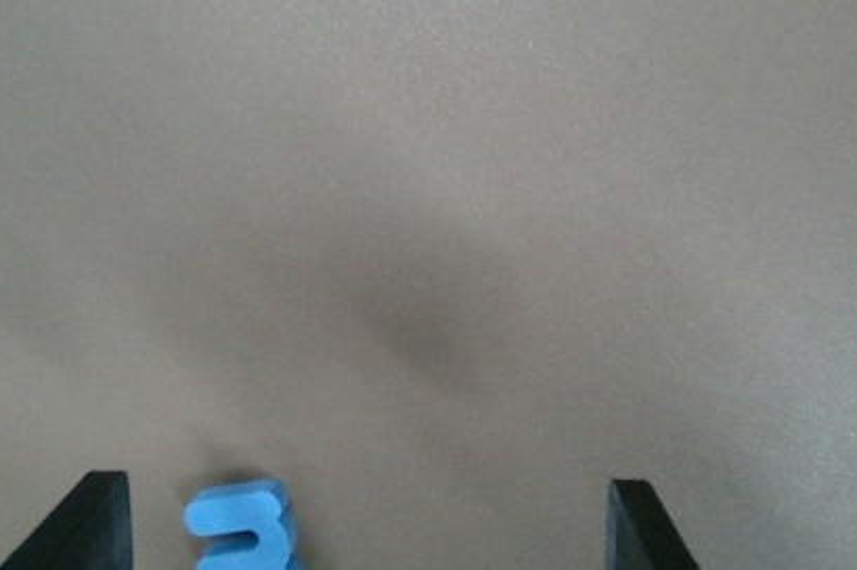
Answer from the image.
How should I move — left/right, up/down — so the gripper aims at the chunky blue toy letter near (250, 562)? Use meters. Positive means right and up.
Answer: [-0.032, -0.027]
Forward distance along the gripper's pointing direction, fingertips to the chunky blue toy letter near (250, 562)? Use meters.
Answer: 0.032
